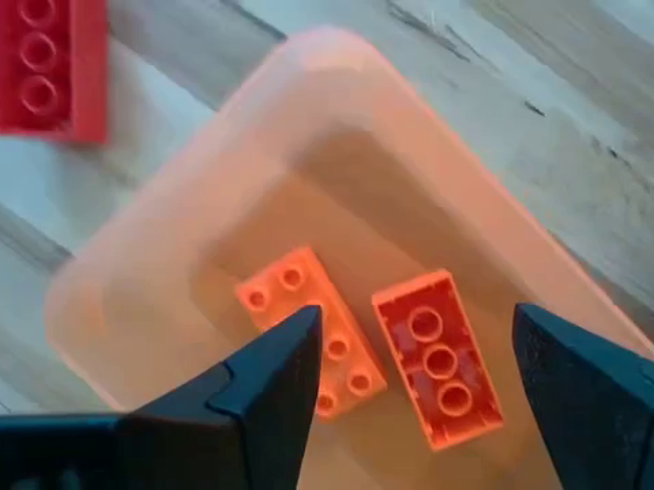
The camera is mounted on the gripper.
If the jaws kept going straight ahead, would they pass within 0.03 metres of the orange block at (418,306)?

yes

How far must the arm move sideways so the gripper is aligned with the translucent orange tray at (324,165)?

0.034 metres to the left

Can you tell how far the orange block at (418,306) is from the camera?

0.150 metres

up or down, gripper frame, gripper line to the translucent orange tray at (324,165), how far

0.022 metres up

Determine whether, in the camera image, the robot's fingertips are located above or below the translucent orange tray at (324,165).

below

